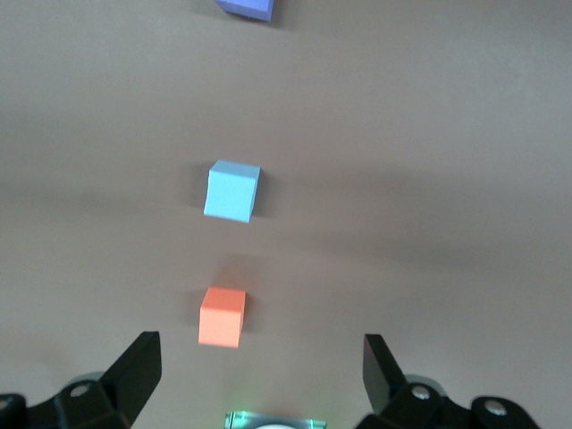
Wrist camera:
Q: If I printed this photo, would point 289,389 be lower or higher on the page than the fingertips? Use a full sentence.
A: In the photo, point 289,389 appears lower than the fingertips.
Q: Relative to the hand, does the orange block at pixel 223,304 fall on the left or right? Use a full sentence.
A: With respect to the fingers, the orange block at pixel 223,304 is located on the left.
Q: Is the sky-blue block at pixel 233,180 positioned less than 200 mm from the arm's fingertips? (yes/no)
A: no
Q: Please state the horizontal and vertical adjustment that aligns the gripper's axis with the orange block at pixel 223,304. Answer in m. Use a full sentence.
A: The sideways and vertical offset from the gripper's axis to the orange block at pixel 223,304 is 0.083 m to the left and 0.115 m down.
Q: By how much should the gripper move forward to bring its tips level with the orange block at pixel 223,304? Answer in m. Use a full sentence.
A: The approach-axis offset between the TCP and the orange block at pixel 223,304 is 0.348 m.
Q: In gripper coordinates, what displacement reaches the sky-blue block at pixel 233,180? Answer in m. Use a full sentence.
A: The TCP reaches the sky-blue block at pixel 233,180 after a tool-frame translation of 0.054 m to the left, 0.072 m up and 0.278 m forward.
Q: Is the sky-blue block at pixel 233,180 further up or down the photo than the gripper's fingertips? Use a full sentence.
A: The sky-blue block at pixel 233,180 is further up in the photo.
